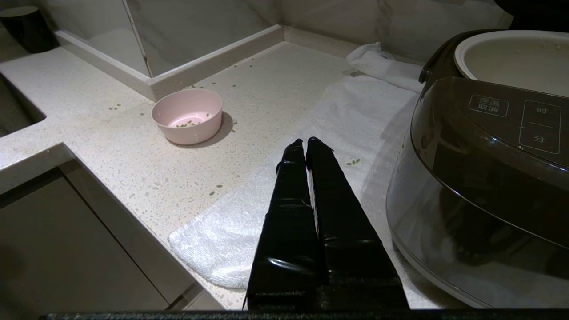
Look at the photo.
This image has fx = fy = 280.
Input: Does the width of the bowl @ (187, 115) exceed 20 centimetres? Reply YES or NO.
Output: NO
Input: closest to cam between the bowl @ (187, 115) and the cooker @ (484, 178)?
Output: cooker
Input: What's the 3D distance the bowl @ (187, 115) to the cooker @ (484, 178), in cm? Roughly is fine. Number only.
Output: 49
